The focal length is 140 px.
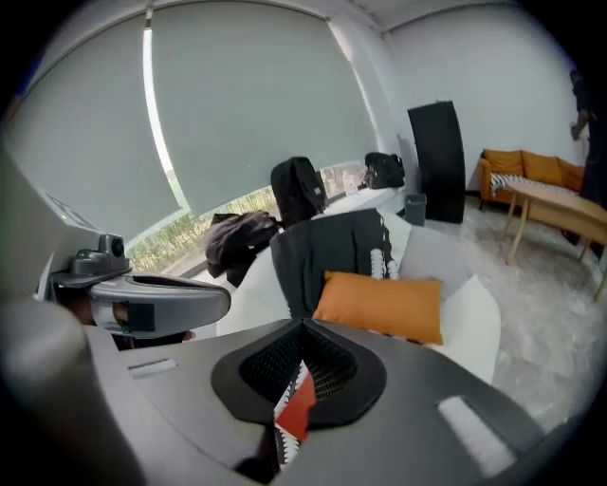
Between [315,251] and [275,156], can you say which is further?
[275,156]

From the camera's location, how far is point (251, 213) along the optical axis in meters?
0.77

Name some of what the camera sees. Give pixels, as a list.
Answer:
- book (296,410)

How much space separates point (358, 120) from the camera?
1.03 m

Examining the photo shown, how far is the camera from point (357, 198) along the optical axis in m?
1.06

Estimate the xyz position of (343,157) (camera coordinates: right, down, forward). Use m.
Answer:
(0.324, -0.718, 1.026)

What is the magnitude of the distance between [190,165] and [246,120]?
15.38 inches

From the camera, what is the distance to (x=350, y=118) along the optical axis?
97.0 cm

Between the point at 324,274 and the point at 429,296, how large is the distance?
33.6cm

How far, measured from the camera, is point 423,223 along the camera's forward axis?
3.157ft

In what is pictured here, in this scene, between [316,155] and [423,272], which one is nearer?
[423,272]

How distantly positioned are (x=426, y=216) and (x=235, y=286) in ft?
5.52

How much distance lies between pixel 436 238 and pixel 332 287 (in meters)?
0.42

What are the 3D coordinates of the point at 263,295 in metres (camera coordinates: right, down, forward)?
(-0.138, 0.168, 0.471)

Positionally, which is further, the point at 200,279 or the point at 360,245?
the point at 200,279

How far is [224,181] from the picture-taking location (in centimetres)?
65.3

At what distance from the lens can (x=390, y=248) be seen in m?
0.47

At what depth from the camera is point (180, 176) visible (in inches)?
20.95
